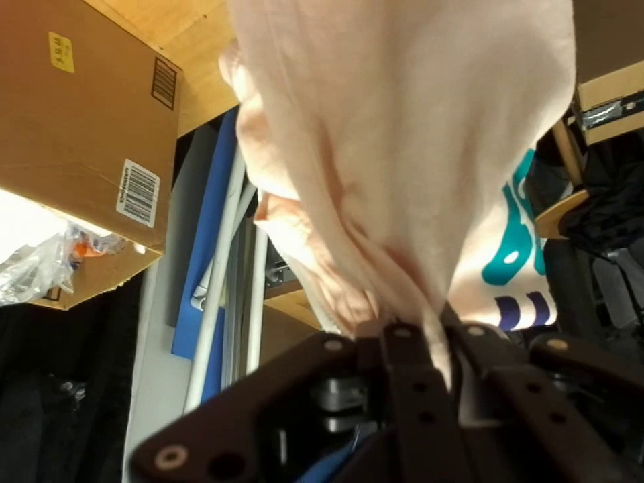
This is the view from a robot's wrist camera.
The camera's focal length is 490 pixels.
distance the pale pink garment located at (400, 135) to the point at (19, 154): 46 cm
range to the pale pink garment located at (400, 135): 15 cm
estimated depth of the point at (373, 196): 15 cm
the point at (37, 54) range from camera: 54 cm
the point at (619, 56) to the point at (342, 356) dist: 100 cm
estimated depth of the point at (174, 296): 151 cm
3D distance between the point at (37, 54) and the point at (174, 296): 104 cm
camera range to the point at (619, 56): 89 cm
